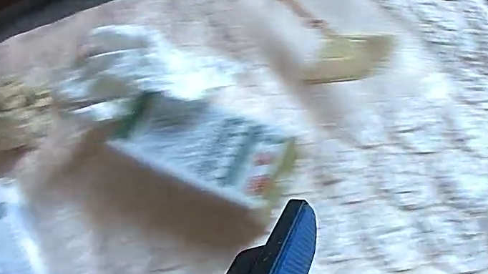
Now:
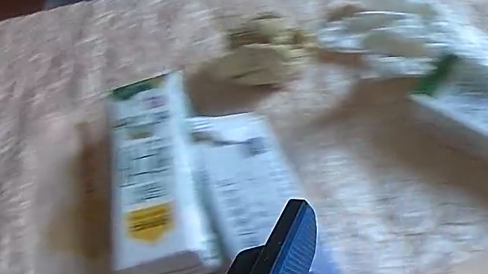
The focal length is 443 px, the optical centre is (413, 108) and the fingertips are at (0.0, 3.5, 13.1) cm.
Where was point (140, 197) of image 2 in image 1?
out of view
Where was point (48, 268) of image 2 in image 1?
out of view
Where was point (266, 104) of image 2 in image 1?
[20, 166]
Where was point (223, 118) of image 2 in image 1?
out of view
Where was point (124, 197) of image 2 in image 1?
out of view
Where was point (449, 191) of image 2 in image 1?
[158, 235]
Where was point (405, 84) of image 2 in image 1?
[109, 129]
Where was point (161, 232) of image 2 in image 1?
out of view
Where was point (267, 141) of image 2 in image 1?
[11, 204]
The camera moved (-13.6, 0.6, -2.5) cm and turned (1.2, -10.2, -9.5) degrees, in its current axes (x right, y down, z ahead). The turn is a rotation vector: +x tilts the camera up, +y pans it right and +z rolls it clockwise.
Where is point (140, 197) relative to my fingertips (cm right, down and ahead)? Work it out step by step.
In image 1: out of view, so can't triangulate
Depth by eye ≈ 19.3 cm
Right of the camera ≈ -14.0 cm
Down from the camera ≈ 4.6 cm
From the fingertips = (right, down, depth) - fingertips = (-14.0, 4.6, 19.3) - (0.0, 3.5, 13.1) = (-14.0, 1.1, 6.2) cm
Between the fingers? no
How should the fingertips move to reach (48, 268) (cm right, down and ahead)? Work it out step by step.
In image 1: out of view, so can't triangulate
Depth by eye ≈ 18.8 cm
Right of the camera ≈ -22.4 cm
Down from the camera ≈ 9.8 cm
From the fingertips = (right, down, depth) - fingertips = (-22.4, 9.8, 18.8) - (0.0, 3.5, 13.1) = (-22.4, 6.3, 5.7) cm
Between the fingers? no
